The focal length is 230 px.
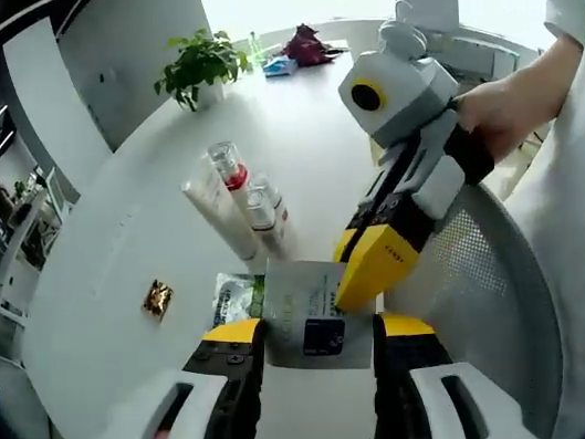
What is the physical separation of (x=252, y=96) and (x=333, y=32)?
154.6 cm

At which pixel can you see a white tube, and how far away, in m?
[220,217], 0.251 m

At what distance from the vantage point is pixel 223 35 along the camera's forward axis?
30.78 inches

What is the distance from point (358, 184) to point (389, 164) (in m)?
0.248

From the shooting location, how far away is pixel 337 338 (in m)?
0.119

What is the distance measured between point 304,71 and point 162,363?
44.22 inches

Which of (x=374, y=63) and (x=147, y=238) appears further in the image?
(x=147, y=238)

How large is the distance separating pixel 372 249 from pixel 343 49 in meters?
1.381

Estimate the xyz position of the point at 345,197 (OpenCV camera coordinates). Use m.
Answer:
(0.091, -0.038, 0.393)

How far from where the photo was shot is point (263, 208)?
267 mm

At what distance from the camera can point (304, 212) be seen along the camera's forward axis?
1.287ft

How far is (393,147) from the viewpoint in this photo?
172 millimetres

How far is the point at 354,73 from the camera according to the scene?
0.135 m

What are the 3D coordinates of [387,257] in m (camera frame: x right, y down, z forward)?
(0.047, 0.019, 0.110)

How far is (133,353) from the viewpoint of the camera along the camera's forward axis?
11.37 inches

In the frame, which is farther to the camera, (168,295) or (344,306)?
(168,295)

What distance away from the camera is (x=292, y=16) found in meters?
1.569

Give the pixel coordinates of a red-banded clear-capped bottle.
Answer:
(229, 170)

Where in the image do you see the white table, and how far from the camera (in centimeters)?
(112,277), 40.7 centimeters

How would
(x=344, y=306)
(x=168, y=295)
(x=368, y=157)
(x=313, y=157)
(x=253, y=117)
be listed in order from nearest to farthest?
(x=344, y=306) → (x=168, y=295) → (x=368, y=157) → (x=313, y=157) → (x=253, y=117)
